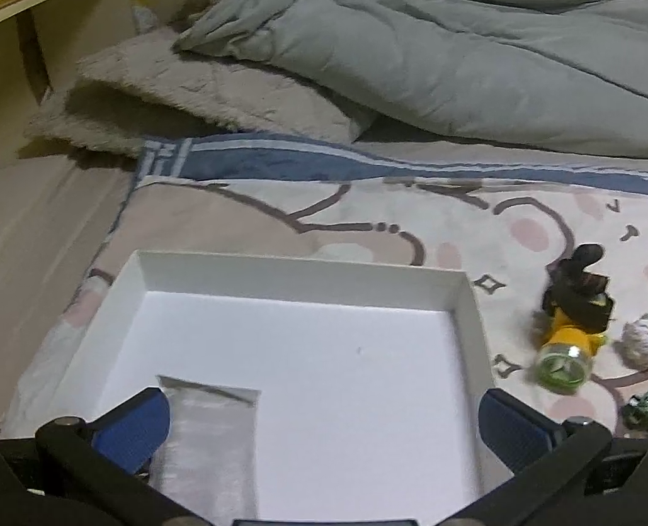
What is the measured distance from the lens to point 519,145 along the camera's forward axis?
0.70m

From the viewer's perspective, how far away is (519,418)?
0.356ft

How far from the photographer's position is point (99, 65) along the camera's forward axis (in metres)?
0.56

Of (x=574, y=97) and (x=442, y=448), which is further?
(x=574, y=97)

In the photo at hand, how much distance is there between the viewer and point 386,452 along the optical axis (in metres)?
0.32

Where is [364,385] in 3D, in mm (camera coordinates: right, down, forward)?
(33, 99, 372)

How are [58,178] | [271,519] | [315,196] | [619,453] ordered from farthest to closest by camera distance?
[58,178] > [315,196] > [271,519] > [619,453]

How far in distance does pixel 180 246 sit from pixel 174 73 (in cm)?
25.9

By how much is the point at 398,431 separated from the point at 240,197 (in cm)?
33.1

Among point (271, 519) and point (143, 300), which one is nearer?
point (271, 519)

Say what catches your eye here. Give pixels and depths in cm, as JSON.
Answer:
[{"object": "white tray", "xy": [469, 321], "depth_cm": 39.1}]

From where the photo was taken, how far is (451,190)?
0.54 metres

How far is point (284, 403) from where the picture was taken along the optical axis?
357 millimetres

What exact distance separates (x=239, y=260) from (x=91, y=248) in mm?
228

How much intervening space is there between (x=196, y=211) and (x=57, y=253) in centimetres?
18.4

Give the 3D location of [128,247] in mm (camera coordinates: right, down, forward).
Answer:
(-204, -17, 463)

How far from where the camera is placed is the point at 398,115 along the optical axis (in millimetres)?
684

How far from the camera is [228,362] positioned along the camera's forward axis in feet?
1.26
